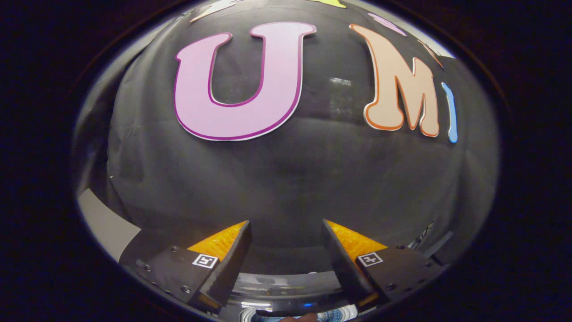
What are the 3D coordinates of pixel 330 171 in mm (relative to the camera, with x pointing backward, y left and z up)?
(-263, -76, -10)

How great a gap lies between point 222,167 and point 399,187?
410 millimetres

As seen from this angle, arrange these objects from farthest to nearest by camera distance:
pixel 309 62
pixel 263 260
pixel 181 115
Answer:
1. pixel 263 260
2. pixel 181 115
3. pixel 309 62

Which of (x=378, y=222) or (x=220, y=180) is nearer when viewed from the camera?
(x=220, y=180)

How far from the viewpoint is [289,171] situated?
26.1 cm

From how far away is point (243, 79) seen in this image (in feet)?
0.637

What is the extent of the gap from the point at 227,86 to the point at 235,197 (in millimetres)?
247

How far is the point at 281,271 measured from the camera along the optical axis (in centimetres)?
39.8

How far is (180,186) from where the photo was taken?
275 millimetres

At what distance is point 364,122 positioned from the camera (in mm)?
226

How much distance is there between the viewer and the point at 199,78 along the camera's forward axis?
0.610ft

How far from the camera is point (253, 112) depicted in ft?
0.707

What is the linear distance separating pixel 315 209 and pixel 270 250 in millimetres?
209

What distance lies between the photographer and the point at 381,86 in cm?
17.7

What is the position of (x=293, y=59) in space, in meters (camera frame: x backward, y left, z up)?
(-0.174, -0.006, 0.199)

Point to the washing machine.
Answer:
[286,290]

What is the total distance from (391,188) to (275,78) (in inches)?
14.21
